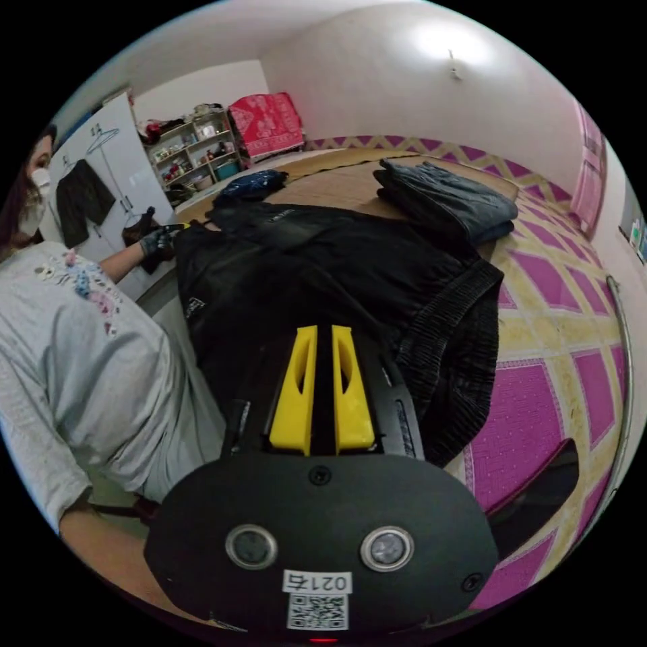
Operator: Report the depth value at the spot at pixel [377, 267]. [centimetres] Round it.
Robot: Approx. 30 cm
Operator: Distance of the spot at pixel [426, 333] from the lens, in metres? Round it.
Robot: Approx. 0.23 m
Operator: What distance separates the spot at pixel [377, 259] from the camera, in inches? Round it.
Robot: Approx. 13 in
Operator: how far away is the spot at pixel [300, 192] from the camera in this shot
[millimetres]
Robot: Approx. 701 mm
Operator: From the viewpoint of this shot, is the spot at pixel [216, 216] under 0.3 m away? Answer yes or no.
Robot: No
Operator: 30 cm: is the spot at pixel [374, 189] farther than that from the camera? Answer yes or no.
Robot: Yes
